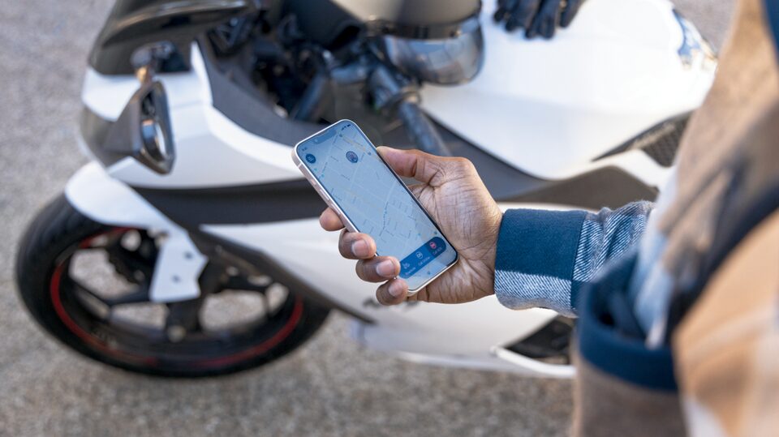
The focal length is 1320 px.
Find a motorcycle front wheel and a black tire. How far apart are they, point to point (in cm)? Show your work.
Motorcycle front wheel: pixel (135, 327), depth: about 259.2 cm
Black tire: pixel (89, 336), depth: about 252.7 cm
Gap across the image: about 7.7 cm
Depth gap = 259.2 - 252.7 = 6.5 cm
Distance = sqrt(gap across the image^2 + depth gap^2) = sqrt(7.7^2 + 6.5^2) = 10.1 cm
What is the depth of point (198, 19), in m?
1.913
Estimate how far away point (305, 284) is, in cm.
214.7
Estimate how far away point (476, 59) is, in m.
1.963
